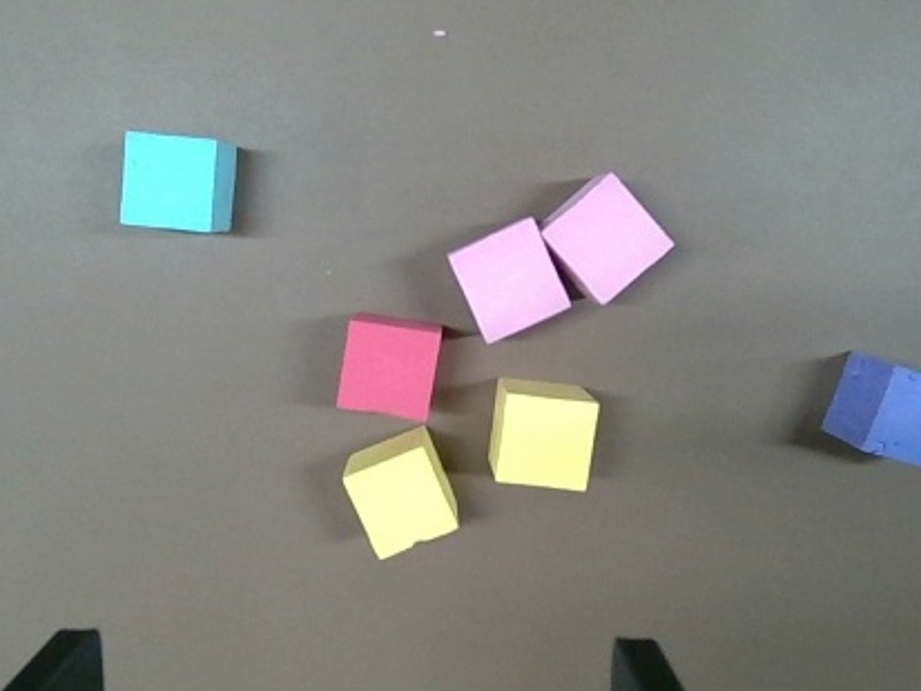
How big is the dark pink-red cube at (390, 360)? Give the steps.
True size ≈ 6.0 cm
Edges: (382, 410), (397, 320)
Apparent size = √((397 − 382)² + (410 − 320)²) = 91 px
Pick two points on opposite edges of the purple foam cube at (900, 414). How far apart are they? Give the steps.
True size ≈ 5.8 cm
Edges: (887, 456), (914, 371)
Apparent size = √((914 − 887)² + (456 − 371)²) = 89 px
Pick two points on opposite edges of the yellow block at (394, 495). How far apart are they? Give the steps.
True size ≈ 6.3 cm
Edges: (357, 511), (444, 475)
Apparent size = √((444 − 357)² + (511 − 475)²) = 94 px
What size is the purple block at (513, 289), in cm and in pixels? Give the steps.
True size ≈ 6.5 cm
Edges: (489, 234), (529, 326)
Apparent size = √((529 − 489)² + (326 − 234)²) = 100 px
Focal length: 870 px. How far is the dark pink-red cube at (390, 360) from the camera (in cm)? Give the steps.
Distance from the camera = focal length × true size / apparent size = 870 × 6.0 / 91 = 57.4 cm
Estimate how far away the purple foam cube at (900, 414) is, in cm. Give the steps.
Distance from the camera = focal length × true size / apparent size = 870 × 5.8 / 89 = 56.7 cm
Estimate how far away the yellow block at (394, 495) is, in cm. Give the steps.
Distance from the camera = focal length × true size / apparent size = 870 × 6.3 / 94 = 58.3 cm
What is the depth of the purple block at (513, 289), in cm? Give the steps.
Distance from the camera = focal length × true size / apparent size = 870 × 6.5 / 100 = 56.5 cm
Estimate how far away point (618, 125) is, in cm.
59.7
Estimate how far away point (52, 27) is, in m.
0.594
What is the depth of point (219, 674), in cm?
66.5
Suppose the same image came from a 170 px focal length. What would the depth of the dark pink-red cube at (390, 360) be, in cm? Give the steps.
Distance from the camera = focal length × true size / apparent size = 170 × 6.0 / 91 = 11.2 cm
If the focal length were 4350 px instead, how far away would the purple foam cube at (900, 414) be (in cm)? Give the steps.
Distance from the camera = focal length × true size / apparent size = 4350 × 5.8 / 89 = 283.5 cm
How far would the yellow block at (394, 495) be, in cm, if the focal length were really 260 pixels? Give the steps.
Distance from the camera = focal length × true size / apparent size = 260 × 6.3 / 94 = 17.4 cm
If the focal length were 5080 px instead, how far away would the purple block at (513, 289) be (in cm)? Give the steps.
Distance from the camera = focal length × true size / apparent size = 5080 × 6.5 / 100 = 330.2 cm
